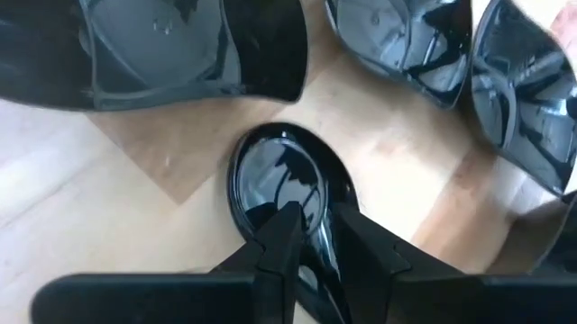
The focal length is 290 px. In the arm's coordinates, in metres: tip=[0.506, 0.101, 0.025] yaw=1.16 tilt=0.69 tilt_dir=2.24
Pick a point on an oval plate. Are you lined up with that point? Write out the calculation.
Oval plate: pixel (281, 181)
Where the gripper would land, going straight down: (306, 213)
Offset right in the image ≈ -0.010 m
Offset up in the image ≈ 0.012 m
Image right, in the arm's axes = (cos(yaw), sin(yaw)) = (cos(1.16), sin(1.16)) = (0.399, 0.917)
Image up, in the arm's axes = (-sin(yaw), cos(yaw)) = (-0.917, 0.399)
Move = offset right × image right + offset up × image up = -0.010 × (0.399, 0.917) + 0.012 × (-0.917, 0.399) = (-0.015, -0.004) m
New position = tip + move = (0.506, 0.101) + (-0.015, -0.004) = (0.491, 0.097) m
Distance to move = √((-0.015)² + (-0.004)²) = 0.016 m
Lined up (within 0.02 m)? 0.016 < 0.02, so yes
